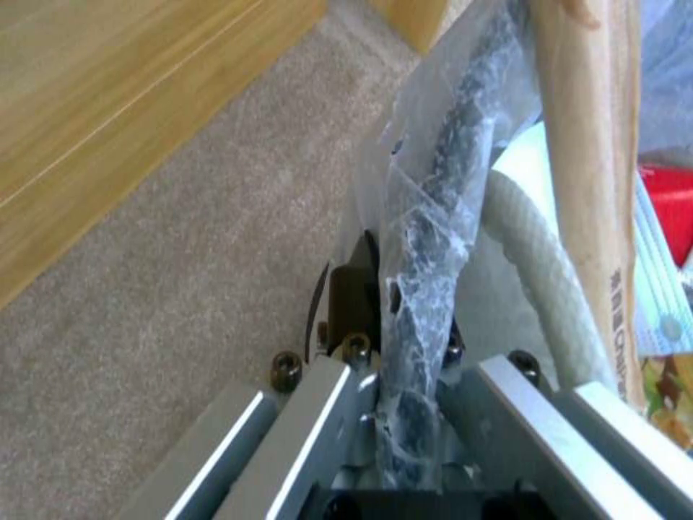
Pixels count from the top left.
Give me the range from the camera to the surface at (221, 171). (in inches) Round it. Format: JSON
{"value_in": 17}

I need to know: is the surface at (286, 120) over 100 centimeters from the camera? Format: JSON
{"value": false}

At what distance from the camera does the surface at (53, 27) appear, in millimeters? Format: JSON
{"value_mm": 351}

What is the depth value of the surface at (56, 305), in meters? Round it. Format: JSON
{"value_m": 0.35}

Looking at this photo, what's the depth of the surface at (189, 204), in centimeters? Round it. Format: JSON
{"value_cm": 42}

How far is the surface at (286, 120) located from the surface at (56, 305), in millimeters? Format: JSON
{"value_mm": 307}

